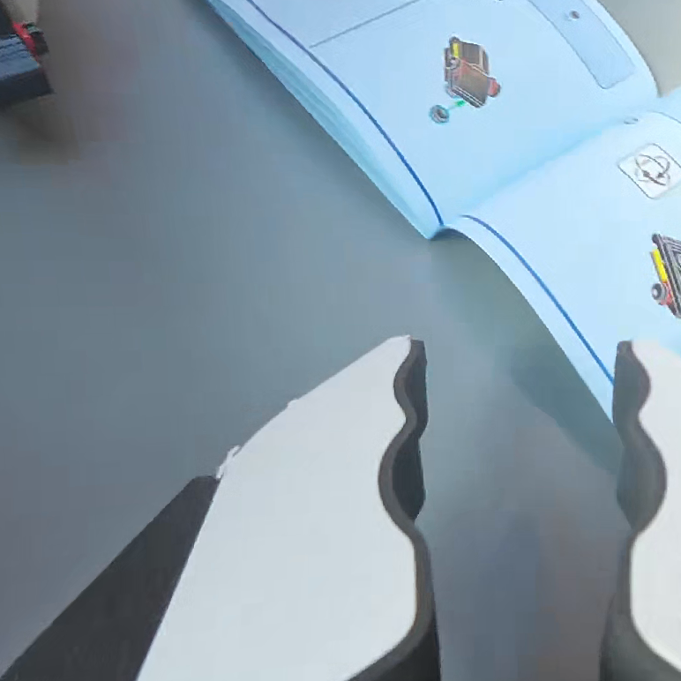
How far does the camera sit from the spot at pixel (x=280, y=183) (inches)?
It's about 9.0 inches away.
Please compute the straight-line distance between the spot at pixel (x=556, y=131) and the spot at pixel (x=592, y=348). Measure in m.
Approximately 0.082 metres.
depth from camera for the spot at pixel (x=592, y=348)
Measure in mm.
Roughly 178 millimetres from the viewpoint.
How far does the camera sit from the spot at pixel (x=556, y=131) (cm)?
Approximately 22.2 centimetres.
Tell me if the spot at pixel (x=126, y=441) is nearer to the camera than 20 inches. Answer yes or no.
Yes.
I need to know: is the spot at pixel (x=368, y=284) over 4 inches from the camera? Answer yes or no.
Yes.
